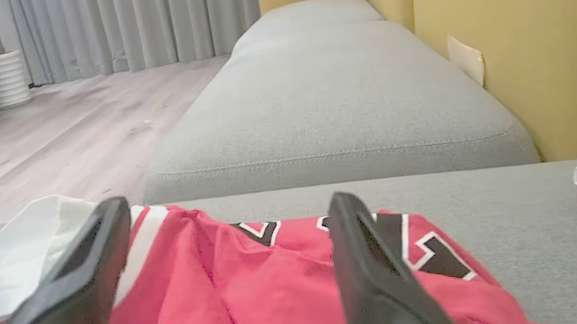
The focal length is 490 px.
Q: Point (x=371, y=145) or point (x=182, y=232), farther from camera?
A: point (x=371, y=145)
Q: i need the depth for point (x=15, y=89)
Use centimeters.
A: 324
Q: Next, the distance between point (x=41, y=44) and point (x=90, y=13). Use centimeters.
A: 53
